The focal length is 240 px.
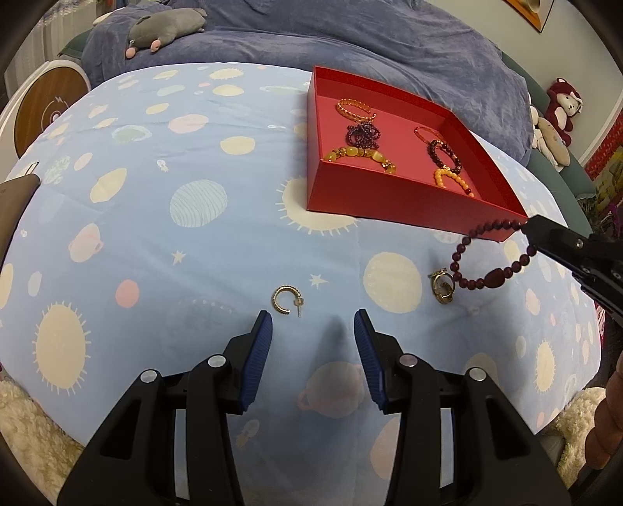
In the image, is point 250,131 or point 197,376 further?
point 250,131

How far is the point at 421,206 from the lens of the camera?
0.575ft

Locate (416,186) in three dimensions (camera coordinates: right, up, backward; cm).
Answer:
(7.5, 4.8, -15.6)

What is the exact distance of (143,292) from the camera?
12.3 cm

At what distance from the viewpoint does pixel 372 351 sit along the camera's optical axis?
0.087 meters

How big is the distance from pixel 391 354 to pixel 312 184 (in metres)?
0.120

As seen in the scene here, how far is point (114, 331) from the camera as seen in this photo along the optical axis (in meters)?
0.106

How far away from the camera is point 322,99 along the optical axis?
0.976ft

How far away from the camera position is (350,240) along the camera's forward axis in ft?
0.577

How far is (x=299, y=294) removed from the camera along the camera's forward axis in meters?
0.145

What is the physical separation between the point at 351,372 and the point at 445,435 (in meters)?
0.091

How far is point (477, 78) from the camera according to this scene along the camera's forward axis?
788 mm

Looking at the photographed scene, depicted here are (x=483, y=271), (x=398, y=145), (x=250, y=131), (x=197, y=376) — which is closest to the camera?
(x=197, y=376)

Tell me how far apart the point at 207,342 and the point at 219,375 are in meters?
0.058

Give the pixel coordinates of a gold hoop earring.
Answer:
[285,300]

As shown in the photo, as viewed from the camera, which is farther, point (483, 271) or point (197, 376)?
point (483, 271)

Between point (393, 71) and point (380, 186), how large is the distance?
2.908 ft

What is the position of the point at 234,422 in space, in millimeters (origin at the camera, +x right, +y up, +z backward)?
(-42, -91, -100)
